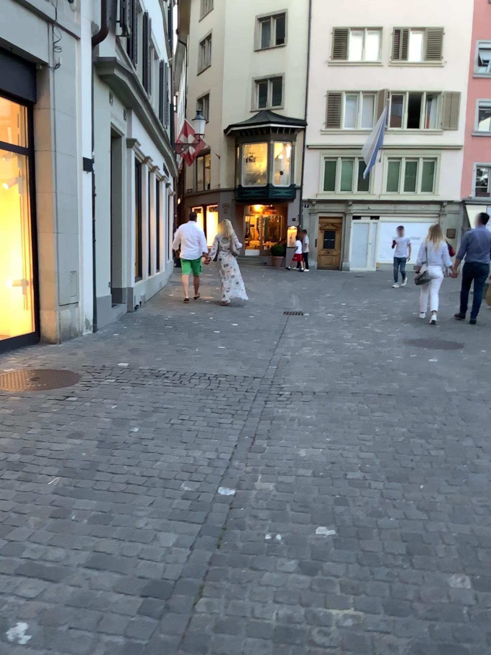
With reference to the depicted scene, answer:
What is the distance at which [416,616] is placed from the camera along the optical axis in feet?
6.31

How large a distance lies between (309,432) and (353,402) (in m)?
0.81

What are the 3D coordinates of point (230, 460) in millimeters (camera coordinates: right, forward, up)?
(-87, 3291, -853)

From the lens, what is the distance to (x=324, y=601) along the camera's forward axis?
6.56 feet

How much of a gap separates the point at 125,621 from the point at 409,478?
176 centimetres

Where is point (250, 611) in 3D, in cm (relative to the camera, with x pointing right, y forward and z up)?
(2, 195, -105)

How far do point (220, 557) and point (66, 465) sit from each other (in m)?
1.24

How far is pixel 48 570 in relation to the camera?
216 centimetres

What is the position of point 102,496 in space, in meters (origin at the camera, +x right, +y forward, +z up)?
(-0.73, 2.76, -0.90)

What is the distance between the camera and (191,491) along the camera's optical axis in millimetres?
2881

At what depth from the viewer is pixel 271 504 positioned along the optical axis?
2.76 m

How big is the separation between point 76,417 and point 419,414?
2554 mm

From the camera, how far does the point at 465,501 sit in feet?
9.02

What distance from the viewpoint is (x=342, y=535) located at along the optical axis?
8.02 ft

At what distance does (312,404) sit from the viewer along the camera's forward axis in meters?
4.35

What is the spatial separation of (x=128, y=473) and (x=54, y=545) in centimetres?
74

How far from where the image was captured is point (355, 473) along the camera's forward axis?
10.2ft
